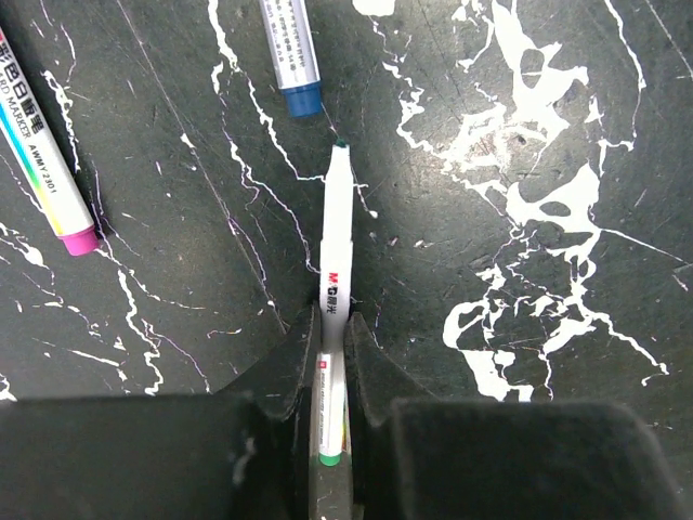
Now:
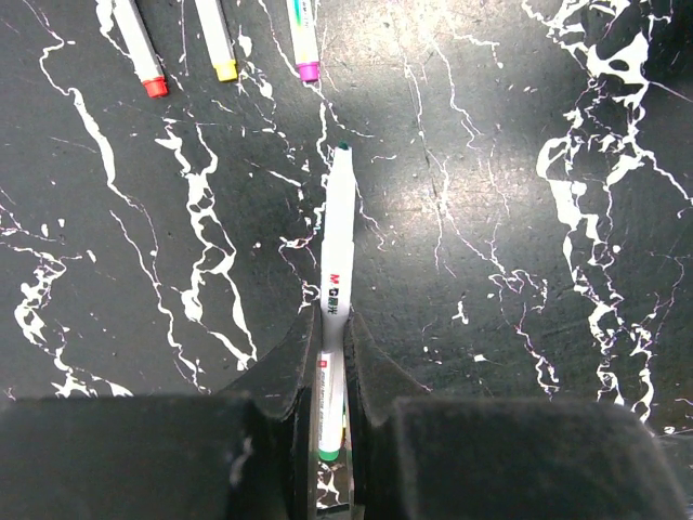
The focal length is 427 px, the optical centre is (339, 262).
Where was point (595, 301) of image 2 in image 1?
hidden
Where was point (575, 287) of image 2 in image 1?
hidden
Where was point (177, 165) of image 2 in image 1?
out of view
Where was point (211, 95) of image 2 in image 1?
out of view
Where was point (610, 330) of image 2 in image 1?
hidden
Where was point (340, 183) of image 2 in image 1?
moved
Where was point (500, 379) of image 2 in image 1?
out of view
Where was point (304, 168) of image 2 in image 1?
[118, 346]
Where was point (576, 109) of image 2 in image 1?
[495, 267]
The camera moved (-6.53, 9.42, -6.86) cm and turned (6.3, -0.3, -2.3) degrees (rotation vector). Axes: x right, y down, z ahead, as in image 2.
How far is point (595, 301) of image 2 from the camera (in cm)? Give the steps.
Same point in image 1: hidden, so can't triangulate
Depth by eye ≈ 24.5 cm
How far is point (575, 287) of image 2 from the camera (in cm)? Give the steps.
Same point in image 1: hidden, so can't triangulate
Depth by eye ≈ 24.2 cm
